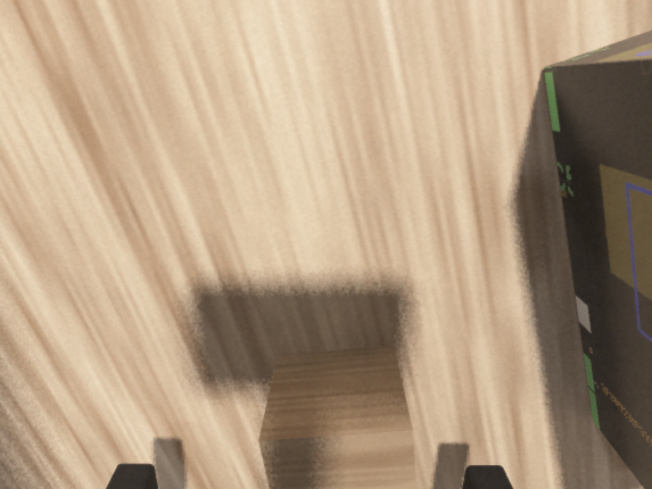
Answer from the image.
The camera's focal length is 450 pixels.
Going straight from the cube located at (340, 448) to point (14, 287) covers 0.10 meters.
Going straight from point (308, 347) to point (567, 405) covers 0.08 meters.
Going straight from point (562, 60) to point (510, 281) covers 0.05 meters.
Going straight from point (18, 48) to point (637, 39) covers 0.13 meters.
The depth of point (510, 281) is 0.12 meters.
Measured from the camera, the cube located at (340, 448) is 0.10 meters away.
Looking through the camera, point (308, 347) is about 0.13 meters away.
